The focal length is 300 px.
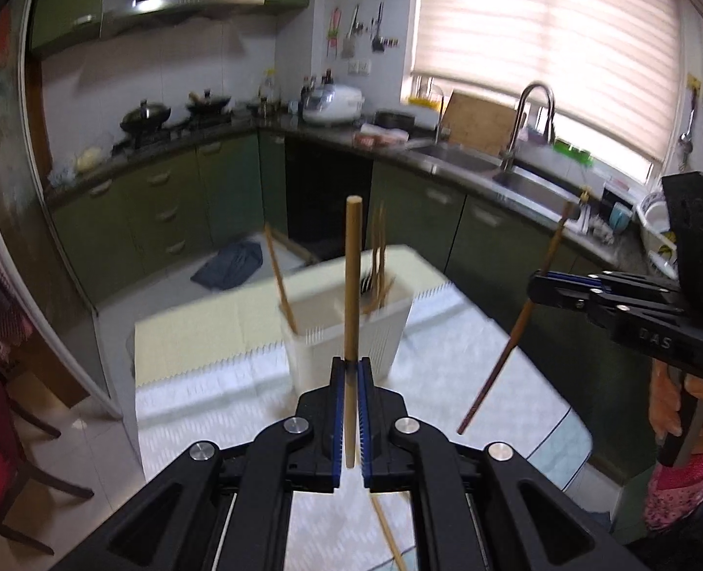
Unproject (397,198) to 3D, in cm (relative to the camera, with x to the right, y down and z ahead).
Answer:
(17.6, -33.3, 110.1)

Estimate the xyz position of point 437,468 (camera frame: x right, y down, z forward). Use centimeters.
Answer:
(2.1, 4.4, 6.0)

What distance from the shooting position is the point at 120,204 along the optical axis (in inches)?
45.92

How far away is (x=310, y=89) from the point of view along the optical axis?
1.612 metres

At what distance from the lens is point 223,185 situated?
5.225 feet

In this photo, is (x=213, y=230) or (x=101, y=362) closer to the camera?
(x=101, y=362)

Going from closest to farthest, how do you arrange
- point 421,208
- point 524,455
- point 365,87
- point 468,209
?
point 524,455 < point 468,209 < point 421,208 < point 365,87

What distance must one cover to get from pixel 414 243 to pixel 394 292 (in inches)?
33.10

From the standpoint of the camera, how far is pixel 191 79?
1.467 meters

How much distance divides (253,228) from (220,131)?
73.4cm

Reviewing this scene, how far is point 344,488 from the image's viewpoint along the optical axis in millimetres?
292

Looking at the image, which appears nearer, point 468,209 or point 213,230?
point 468,209

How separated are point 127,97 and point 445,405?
2.213 m

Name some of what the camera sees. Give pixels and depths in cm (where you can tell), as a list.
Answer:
- white utensil caddy [380, 329]: 32.1 cm
- light wooden chopstick [351, 276]
- loose chopstick [393, 544]: 23.7 cm
- floor [171, 296]: 151.4 cm

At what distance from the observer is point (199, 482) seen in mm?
53

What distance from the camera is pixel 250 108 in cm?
168.4

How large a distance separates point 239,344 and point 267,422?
145mm

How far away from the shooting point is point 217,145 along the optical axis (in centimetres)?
142.3
